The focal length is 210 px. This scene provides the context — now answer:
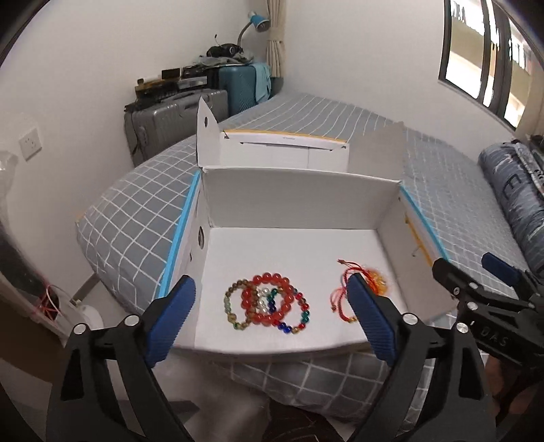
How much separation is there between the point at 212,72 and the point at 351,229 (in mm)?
960

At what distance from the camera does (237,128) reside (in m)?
0.752

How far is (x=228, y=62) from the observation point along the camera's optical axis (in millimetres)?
826

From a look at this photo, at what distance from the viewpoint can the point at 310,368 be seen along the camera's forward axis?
0.211m

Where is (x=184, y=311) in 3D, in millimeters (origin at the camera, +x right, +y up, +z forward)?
(-45, -46, 95)

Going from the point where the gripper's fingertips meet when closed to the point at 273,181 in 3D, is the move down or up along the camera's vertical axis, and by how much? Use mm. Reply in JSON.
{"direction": "up", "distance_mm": 96}

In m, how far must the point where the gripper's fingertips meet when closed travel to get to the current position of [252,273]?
0.177

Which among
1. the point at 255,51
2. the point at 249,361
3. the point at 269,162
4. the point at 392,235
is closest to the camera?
the point at 249,361

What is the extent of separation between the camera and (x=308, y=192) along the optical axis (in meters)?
0.316

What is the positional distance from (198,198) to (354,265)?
0.866ft

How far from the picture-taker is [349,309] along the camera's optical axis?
0.267 metres

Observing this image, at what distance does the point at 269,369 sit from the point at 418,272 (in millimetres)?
255

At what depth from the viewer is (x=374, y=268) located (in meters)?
0.320

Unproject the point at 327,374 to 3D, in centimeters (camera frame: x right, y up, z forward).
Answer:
(7.1, -18.9, 20.4)

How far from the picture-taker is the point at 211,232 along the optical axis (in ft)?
1.139

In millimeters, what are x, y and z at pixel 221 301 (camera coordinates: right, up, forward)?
(-67, -106, 265)

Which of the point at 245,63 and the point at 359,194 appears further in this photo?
the point at 245,63

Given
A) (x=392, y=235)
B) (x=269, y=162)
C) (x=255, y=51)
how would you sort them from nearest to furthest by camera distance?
1. (x=392, y=235)
2. (x=269, y=162)
3. (x=255, y=51)

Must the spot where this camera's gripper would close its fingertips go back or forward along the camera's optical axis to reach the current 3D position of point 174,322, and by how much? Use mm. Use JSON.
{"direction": "back", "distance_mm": 48}

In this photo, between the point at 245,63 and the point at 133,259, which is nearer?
the point at 133,259

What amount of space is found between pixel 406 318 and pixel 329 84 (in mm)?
1350

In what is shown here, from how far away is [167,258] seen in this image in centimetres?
30.3

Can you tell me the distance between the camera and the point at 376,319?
75mm

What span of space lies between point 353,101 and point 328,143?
826 millimetres

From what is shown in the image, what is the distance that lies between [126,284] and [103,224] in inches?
6.12

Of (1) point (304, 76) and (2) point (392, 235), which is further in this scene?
(1) point (304, 76)

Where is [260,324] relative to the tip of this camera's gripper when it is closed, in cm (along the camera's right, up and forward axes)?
(-1.2, -9.6, 11.7)
